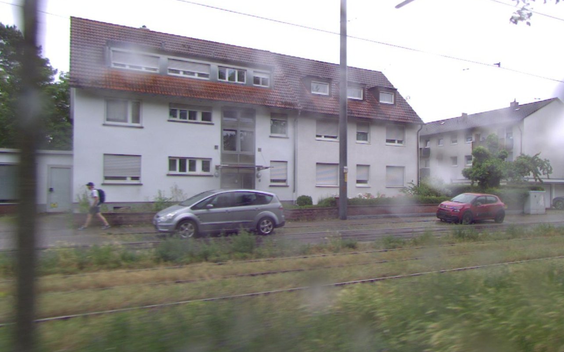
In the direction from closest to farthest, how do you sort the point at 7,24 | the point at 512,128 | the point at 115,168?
the point at 7,24 < the point at 115,168 < the point at 512,128

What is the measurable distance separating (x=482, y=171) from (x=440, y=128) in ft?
86.5

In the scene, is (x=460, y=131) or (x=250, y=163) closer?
(x=250, y=163)

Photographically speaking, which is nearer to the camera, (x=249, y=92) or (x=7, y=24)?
(x=7, y=24)

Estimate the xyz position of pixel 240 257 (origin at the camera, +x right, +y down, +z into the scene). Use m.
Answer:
(-0.93, 1.77, 9.89)

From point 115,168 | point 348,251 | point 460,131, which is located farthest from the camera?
point 460,131

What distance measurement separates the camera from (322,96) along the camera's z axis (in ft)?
93.4

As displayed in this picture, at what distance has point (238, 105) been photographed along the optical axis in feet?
83.1

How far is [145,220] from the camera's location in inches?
720

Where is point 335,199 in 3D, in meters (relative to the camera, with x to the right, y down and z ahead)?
(2.82, 1.19, 22.51)

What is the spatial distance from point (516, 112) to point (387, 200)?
30.7 meters

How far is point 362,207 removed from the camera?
22.9 m

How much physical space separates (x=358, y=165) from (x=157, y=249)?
2095 centimetres

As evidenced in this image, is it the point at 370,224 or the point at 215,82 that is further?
the point at 215,82

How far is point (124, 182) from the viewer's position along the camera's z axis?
74.9 ft

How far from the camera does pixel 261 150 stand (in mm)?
25966

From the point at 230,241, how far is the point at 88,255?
3.16 metres

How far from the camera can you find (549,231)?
50.3ft

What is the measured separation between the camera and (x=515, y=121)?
45303mm

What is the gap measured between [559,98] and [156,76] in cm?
4530

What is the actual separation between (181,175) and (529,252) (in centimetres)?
1811

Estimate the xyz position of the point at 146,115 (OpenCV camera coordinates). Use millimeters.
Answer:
(-7014, -3013, 23321)

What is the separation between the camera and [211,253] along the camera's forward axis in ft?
33.0
